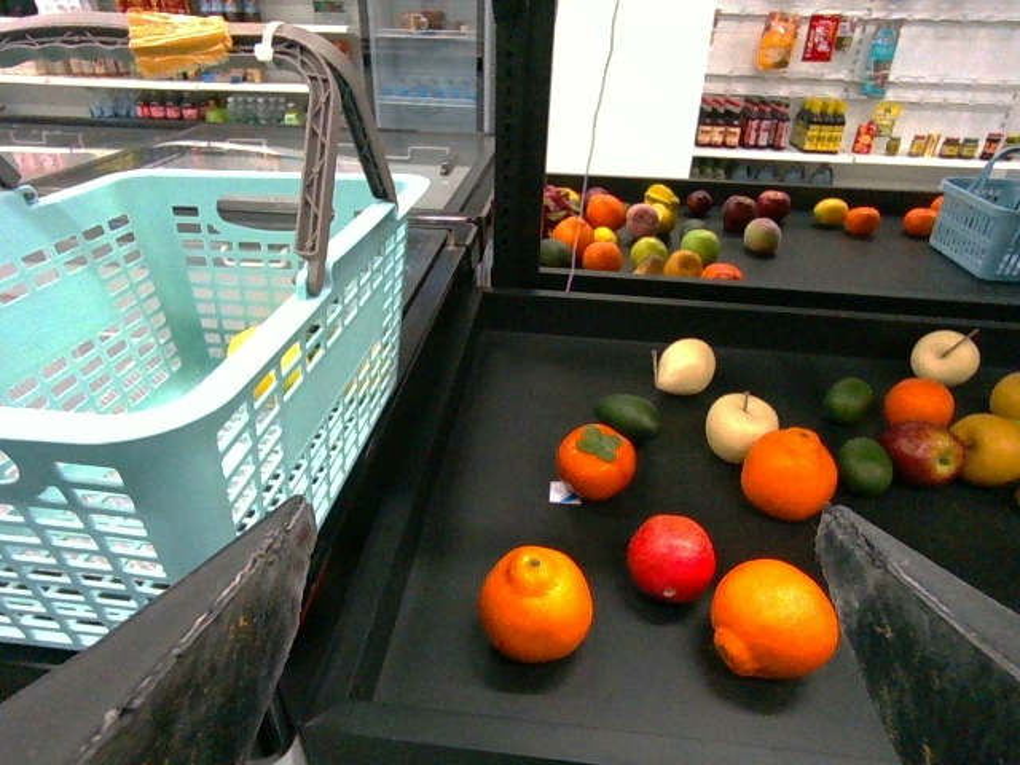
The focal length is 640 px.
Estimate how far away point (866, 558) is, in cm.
8.9
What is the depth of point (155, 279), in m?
0.570
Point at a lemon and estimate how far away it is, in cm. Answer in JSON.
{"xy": [831, 211], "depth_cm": 163.5}
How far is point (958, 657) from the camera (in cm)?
7.4
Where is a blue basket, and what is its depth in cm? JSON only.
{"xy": [976, 235], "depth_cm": 136.0}
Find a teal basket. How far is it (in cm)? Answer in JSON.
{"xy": [150, 445], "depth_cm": 21.9}
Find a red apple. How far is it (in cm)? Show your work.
Position in the image: (671, 553)
Edge pixels: (627, 558), (714, 558)
Apparent span = 714 - 627 = 87 px
True span: about 7.8 cm
Depth = focal length * true span / apparent span = 640 * 7.8 / 87 = 57.4 cm
